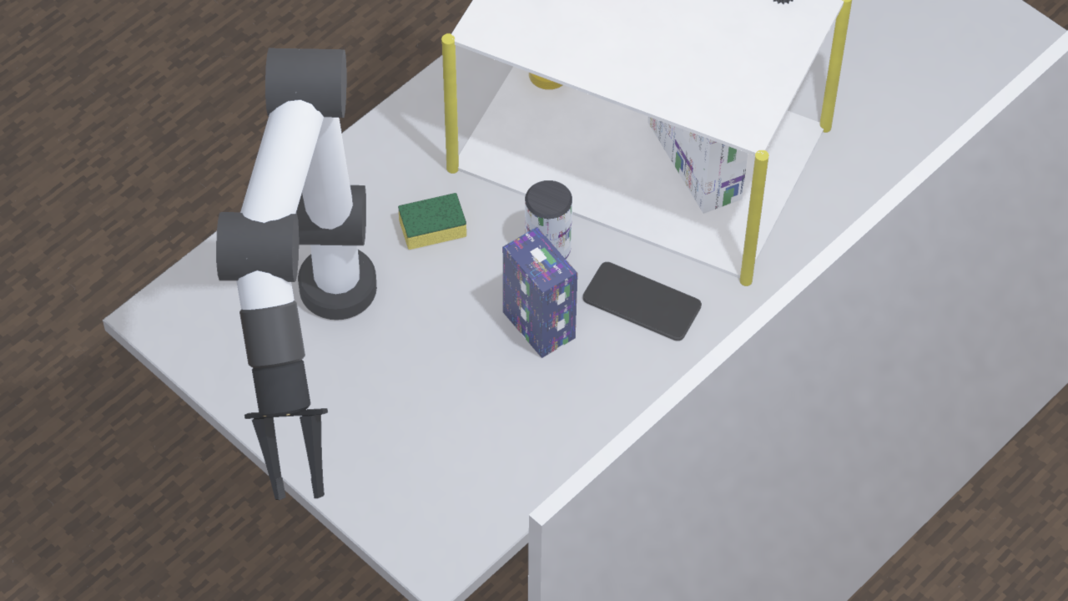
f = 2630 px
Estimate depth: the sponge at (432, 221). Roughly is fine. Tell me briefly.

3.7m from the camera.

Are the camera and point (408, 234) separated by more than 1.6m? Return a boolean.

True

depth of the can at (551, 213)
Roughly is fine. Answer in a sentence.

It's roughly 3.6m from the lens.

